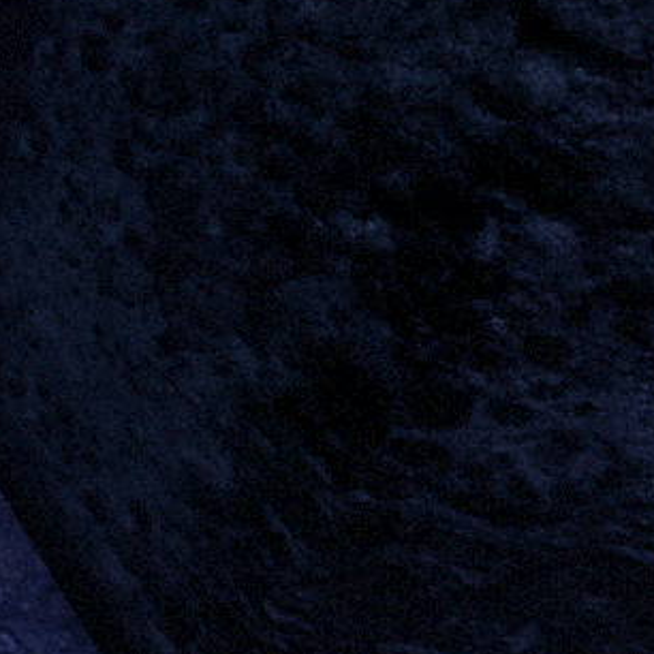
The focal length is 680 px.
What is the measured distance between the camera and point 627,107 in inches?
84.2

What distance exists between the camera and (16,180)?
3948 mm

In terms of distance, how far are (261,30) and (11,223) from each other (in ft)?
7.60

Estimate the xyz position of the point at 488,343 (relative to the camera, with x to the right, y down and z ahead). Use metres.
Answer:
(0.53, 0.03, 2.57)

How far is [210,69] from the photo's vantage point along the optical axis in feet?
9.39

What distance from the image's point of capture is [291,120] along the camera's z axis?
2.68m

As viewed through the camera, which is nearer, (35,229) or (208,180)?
(208,180)

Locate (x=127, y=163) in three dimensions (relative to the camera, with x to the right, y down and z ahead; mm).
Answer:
(-1026, -839, 3306)

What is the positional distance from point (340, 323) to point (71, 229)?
184 cm

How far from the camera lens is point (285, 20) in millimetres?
2590

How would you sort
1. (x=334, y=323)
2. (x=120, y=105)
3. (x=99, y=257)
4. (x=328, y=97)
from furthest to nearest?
(x=99, y=257), (x=120, y=105), (x=334, y=323), (x=328, y=97)

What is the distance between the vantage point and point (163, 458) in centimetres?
357

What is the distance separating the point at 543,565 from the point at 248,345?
1.45 m

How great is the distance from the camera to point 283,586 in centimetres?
324

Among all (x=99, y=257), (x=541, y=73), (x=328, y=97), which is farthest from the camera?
(x=99, y=257)

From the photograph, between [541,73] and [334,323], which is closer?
[541,73]

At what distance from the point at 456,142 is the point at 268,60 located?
2.89ft

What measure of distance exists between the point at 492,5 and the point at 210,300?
5.61ft

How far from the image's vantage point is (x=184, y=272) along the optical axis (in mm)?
3213

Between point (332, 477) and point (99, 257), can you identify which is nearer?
point (332, 477)

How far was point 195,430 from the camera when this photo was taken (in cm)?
338

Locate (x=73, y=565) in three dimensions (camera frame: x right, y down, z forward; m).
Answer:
(-1.58, 1.43, 4.28)

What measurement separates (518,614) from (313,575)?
86 cm
